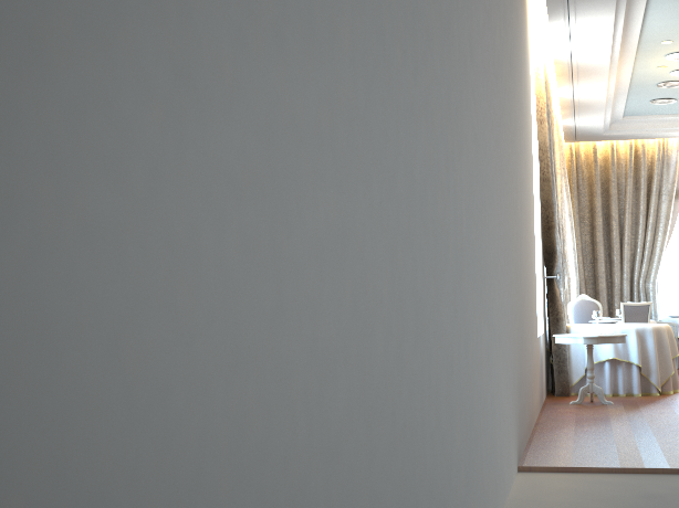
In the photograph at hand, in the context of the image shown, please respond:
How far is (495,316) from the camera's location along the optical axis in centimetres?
554

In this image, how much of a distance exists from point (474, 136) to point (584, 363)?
25.3ft

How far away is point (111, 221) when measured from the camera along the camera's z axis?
1.08m

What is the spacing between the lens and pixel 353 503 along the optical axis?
2132mm

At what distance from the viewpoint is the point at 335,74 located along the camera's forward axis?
2.05 m

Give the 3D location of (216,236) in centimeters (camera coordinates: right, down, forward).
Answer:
(-17, -2, 138)

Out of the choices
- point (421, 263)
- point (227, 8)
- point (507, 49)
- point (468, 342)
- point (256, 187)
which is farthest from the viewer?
point (507, 49)

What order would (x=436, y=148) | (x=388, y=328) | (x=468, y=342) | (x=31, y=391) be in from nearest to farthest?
1. (x=31, y=391)
2. (x=388, y=328)
3. (x=436, y=148)
4. (x=468, y=342)

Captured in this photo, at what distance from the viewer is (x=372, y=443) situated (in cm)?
232

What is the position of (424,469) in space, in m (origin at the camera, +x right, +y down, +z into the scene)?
(0.26, 0.66, 3.03)

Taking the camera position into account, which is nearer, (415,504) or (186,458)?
(186,458)

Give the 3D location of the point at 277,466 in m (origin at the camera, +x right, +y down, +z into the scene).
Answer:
(-0.10, 0.34, 1.63)

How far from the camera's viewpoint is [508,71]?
7028 mm

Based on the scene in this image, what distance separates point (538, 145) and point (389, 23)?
9319 mm

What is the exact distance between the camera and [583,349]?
11.8m

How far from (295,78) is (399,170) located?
1.01m

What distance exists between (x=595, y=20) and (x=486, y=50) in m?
5.11

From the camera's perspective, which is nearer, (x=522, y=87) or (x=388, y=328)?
(x=388, y=328)

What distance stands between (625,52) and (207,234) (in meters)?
11.6

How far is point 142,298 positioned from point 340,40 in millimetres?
1094

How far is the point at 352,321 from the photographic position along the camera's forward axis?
2.15 metres

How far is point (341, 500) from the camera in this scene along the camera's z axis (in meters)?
2.03

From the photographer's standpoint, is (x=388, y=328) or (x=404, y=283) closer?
(x=388, y=328)
